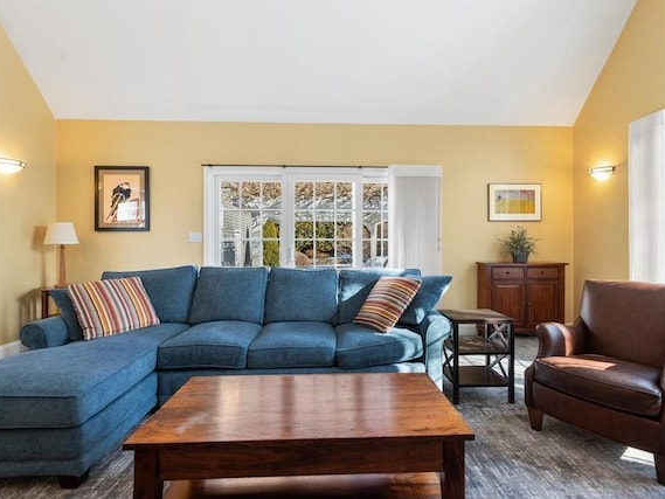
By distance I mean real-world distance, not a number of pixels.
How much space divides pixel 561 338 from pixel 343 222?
2852 millimetres

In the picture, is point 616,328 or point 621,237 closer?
point 616,328

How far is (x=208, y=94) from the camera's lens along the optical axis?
4.33 metres

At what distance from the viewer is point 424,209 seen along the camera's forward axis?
4635 millimetres

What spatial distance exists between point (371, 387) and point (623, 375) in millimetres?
1324

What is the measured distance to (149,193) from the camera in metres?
4.57

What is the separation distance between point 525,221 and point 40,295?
5721mm

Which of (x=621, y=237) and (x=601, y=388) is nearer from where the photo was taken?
(x=601, y=388)

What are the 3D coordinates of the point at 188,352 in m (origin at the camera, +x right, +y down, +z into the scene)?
(-0.92, 0.66, 2.46)

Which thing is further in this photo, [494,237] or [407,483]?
[494,237]

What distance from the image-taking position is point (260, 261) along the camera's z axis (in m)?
4.71

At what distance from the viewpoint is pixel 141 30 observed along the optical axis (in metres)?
3.77

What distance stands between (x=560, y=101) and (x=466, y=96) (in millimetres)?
1146

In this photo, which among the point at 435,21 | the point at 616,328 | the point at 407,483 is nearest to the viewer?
the point at 407,483

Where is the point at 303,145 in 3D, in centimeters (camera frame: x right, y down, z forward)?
(-35, -126, 464)

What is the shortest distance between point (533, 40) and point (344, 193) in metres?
2.56

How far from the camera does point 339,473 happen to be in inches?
52.7

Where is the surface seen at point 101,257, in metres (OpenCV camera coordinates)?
(-2.73, 0.10, 4.57)

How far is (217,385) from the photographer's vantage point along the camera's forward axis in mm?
1873

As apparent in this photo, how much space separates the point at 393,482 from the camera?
1513mm

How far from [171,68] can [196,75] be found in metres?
0.26

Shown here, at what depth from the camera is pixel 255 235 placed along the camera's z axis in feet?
15.4

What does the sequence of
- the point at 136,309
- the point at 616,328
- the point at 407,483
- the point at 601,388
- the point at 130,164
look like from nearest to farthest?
the point at 407,483
the point at 601,388
the point at 616,328
the point at 136,309
the point at 130,164
